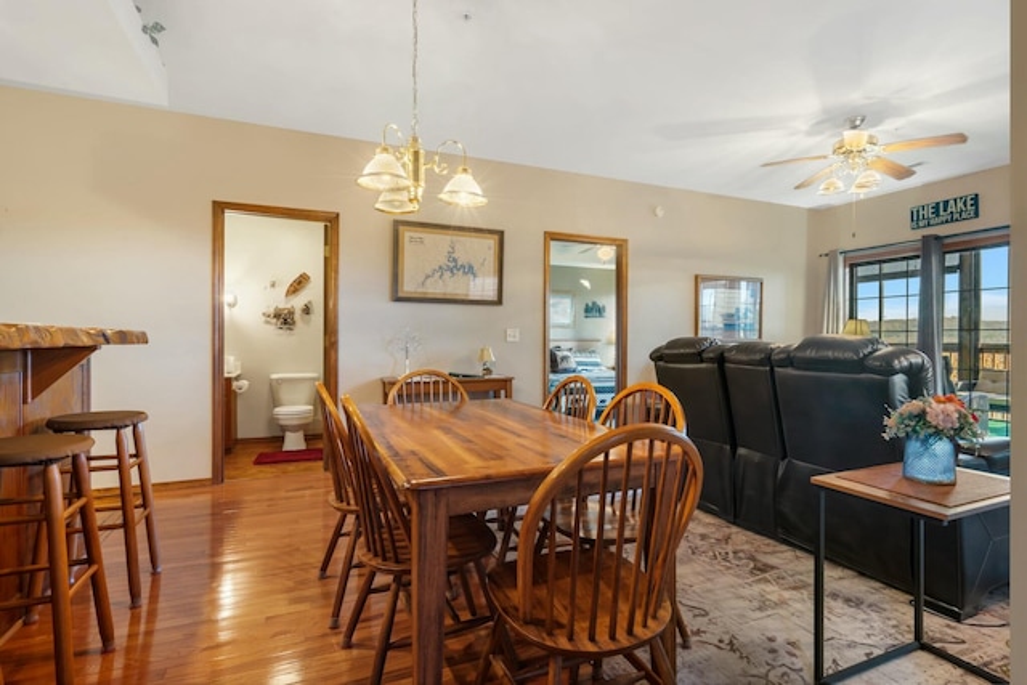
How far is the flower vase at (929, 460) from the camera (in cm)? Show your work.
Opposite edges: (902, 464), (957, 464)
Real size ≈ 17.5 cm
Size in the image = 957 - 902 = 55 px
Focal length ≈ 500 px
Depth = focal length × real size / size in the image = 500 × 17.5 / 55 = 159.1 cm
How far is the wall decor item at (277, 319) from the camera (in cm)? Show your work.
Opposite edges: (262, 317), (296, 317)
Real size ≈ 36.9 cm
Size in the image = 296 - 262 = 34 px
Depth = focal length × real size / size in the image = 500 × 36.9 / 34 = 542.6 cm
